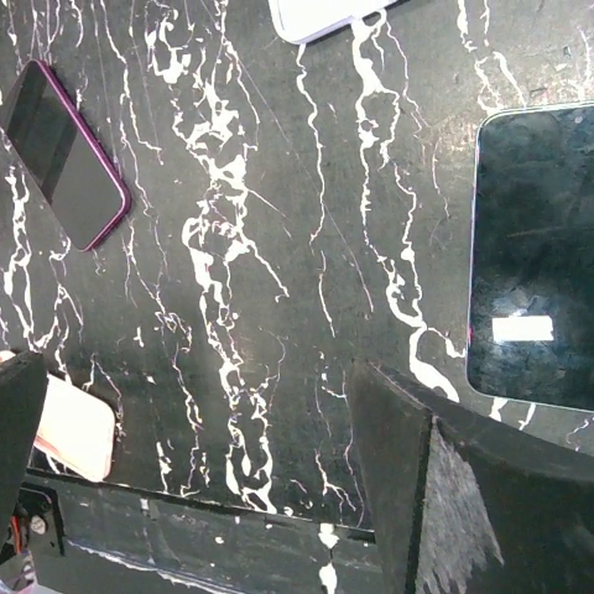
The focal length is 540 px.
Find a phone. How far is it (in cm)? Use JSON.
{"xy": [564, 154], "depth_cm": 24.7}
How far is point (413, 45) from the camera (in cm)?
28.0
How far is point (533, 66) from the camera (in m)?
0.25
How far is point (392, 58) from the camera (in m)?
0.29
